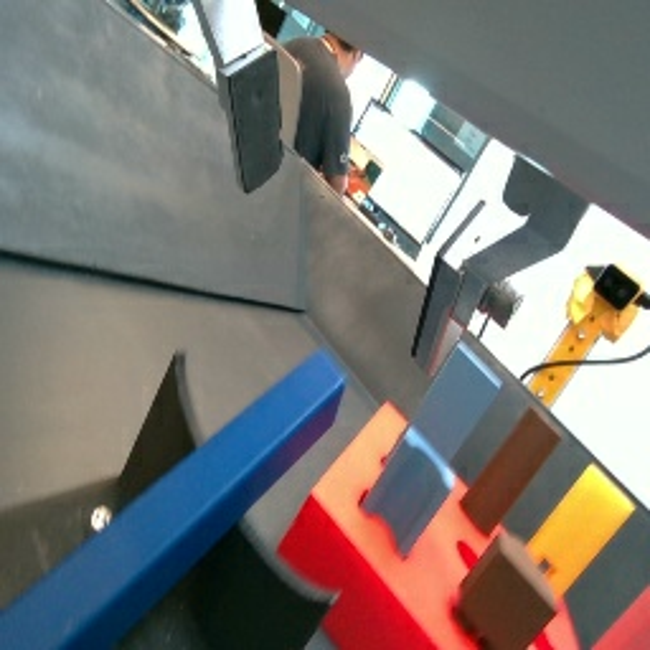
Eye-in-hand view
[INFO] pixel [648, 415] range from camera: 217.1cm.
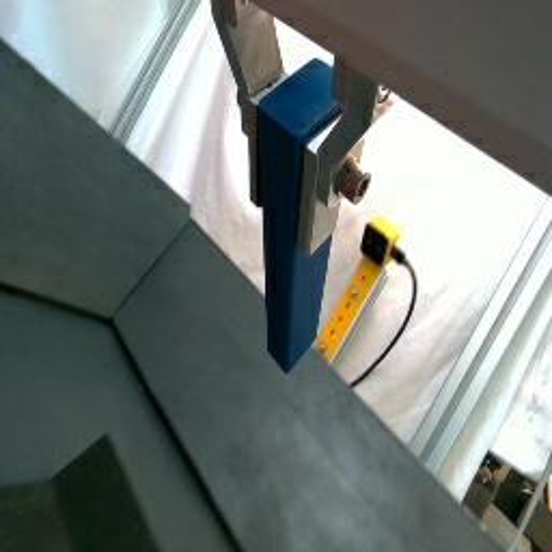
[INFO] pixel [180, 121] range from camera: 86.6cm.
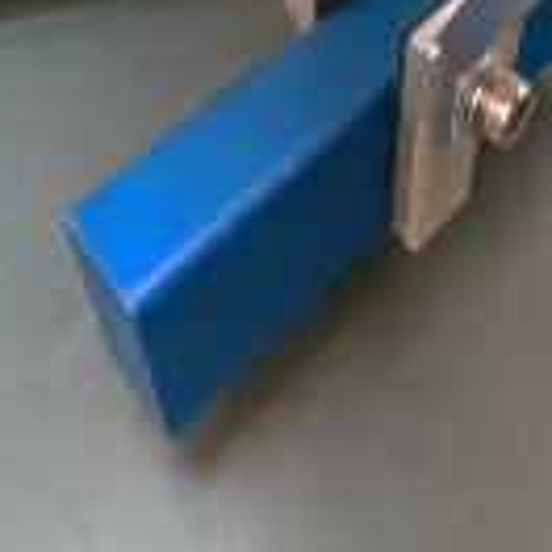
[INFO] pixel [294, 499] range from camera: 13.3cm.
